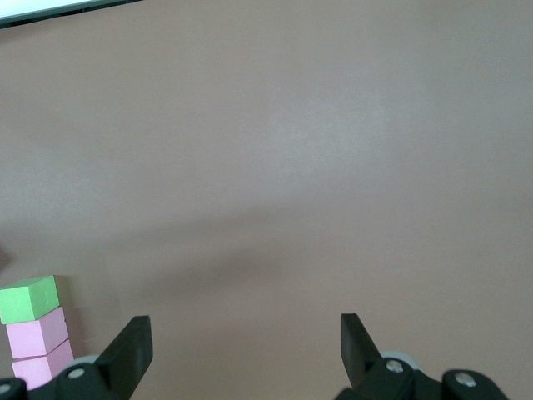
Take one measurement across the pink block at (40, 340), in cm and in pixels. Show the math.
Real size ≈ 6.2 cm
Endpoints: (33, 320), (45, 354)
Size in the image = √((45 − 33)² + (354 − 320)²) = 36 px
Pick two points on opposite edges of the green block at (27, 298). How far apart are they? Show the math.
Real size ≈ 7.4 cm
Endpoints: (25, 279), (30, 320)
Size in the image = √((30 − 25)² + (320 − 279)²) = 41 px
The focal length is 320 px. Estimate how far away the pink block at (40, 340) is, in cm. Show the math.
Distance from the camera = focal length × real size / size in the image = 320 × 6.2 / 36 = 55.1 cm
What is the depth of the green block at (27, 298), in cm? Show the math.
Distance from the camera = focal length × real size / size in the image = 320 × 7.4 / 41 = 57.8 cm
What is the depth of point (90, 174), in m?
0.58
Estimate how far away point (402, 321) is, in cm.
58.0
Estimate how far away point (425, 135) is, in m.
0.55
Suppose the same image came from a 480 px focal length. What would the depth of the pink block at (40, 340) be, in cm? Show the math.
Distance from the camera = focal length × real size / size in the image = 480 × 6.2 / 36 = 82.7 cm
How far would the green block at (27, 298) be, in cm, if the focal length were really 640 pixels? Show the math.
Distance from the camera = focal length × real size / size in the image = 640 × 7.4 / 41 = 115.5 cm
